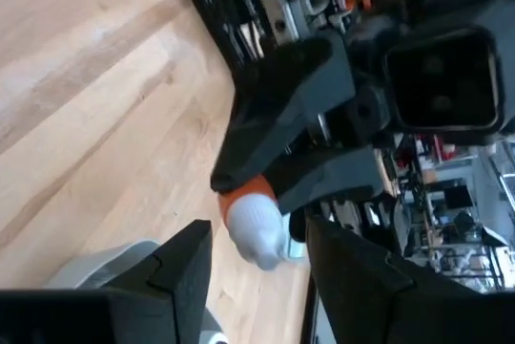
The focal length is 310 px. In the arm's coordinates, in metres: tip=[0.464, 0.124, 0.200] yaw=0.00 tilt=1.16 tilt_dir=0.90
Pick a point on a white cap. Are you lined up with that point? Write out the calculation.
White cap: pixel (256, 225)
Spot straight below the gripper: (260, 226)
Error right in the image ≈ -0.011 m
Error up in the image ≈ -0.003 m
Image right, in the arm's axes = (cos(yaw), sin(yaw)) = (cos(0.00), sin(0.00)) = (1.000, 0.000)
Image up, in the arm's axes = (-sin(yaw), cos(yaw)) = (0.000, 1.000)
Move = error right * image right + error up * image up = -0.011 * (1.000, 0.000) + (-0.003) * (0.000, 1.000) = (-0.011, -0.003) m
Goal = tip + move = (0.464, 0.124) + (-0.011, -0.003) = (0.453, 0.121) m
Length of the move = sqrt((-0.011)^2 + (-0.003)^2) = 0.011 m
Lined up (within 0.02 m)? 0.011 < 0.02, so yes
